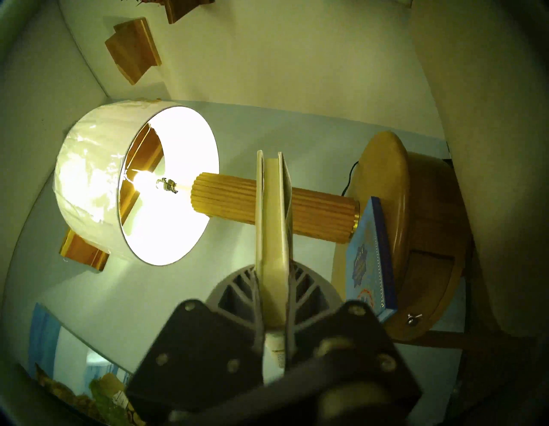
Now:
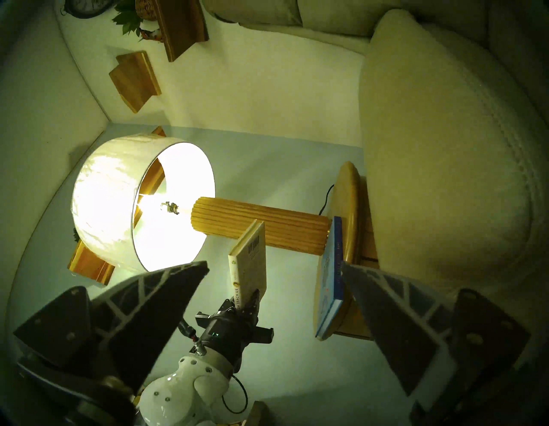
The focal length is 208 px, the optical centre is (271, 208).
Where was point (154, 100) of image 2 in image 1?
[154, 71]
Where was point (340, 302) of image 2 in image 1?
[390, 312]
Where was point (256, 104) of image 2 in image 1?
[266, 73]
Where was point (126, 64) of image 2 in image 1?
[124, 32]
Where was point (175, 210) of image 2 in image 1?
[173, 189]
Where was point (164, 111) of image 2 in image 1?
[164, 83]
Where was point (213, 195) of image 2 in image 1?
[216, 171]
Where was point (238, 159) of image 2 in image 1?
[244, 135]
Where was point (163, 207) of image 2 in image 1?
[159, 185]
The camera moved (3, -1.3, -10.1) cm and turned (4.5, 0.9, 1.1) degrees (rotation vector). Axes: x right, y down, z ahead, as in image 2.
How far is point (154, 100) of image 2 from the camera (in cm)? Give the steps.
Same point in image 1: (154, 71)
Lens distortion: too large to triangulate
Estimated depth ≈ 133.9 cm
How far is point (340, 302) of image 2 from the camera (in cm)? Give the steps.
Same point in image 1: (390, 312)
Lens distortion: too large to triangulate
Estimated depth ≈ 30.6 cm
